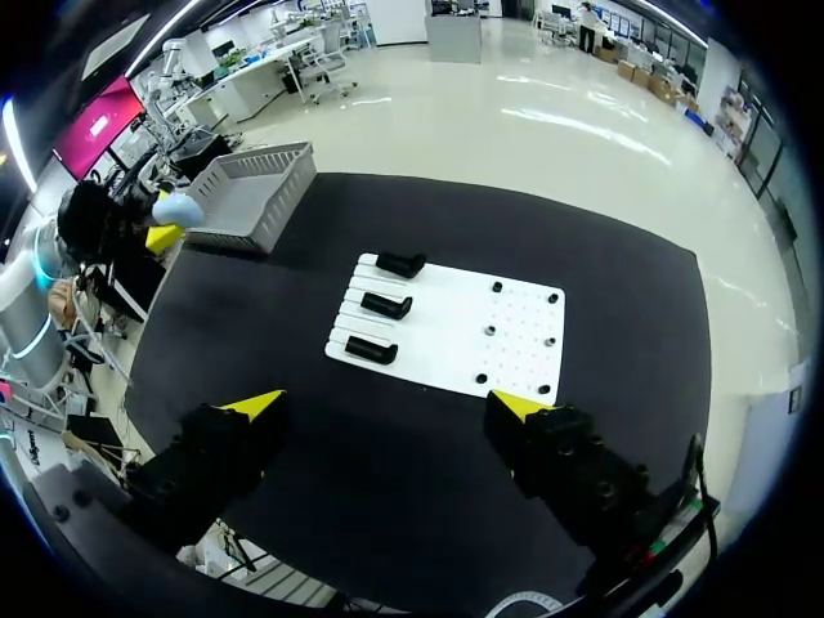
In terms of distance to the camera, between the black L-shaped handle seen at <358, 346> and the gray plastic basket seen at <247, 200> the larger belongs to the gray plastic basket.
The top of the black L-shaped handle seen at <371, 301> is 2.9 cm above the table.
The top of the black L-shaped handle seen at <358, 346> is 2.8 cm above the table.
